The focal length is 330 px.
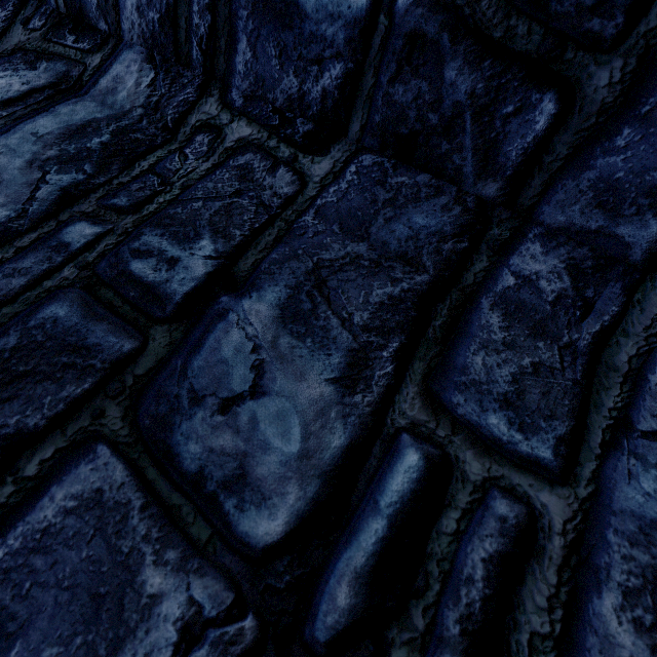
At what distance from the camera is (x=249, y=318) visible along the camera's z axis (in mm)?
955

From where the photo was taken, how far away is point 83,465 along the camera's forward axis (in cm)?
75

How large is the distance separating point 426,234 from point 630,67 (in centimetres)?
58

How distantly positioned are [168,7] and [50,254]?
1112mm

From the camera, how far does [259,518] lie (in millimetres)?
714

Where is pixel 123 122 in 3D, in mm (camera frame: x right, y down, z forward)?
(-866, -871, 1390)

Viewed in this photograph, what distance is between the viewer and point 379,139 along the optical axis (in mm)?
1149

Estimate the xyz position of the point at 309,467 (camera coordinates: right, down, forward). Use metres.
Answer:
(-0.04, 0.33, 0.77)

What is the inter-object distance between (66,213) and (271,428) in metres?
1.04

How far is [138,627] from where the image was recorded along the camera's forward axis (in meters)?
0.62

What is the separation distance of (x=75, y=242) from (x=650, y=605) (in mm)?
1745

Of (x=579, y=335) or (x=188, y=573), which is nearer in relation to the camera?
(x=188, y=573)

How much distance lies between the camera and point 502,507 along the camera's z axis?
2.44ft

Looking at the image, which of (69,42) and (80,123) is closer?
(80,123)

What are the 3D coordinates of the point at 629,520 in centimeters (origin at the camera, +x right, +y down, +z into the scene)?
(68, 43, 74)

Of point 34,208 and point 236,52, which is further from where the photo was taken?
point 236,52

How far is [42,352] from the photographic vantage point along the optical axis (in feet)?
2.88

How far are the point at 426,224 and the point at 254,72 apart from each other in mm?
901

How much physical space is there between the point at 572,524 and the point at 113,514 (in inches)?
39.7

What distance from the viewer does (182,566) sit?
67 centimetres

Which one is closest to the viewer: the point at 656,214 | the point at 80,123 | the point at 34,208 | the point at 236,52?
the point at 656,214

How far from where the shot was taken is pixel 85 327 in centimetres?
92

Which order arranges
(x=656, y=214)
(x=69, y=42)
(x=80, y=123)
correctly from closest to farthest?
(x=656, y=214), (x=80, y=123), (x=69, y=42)
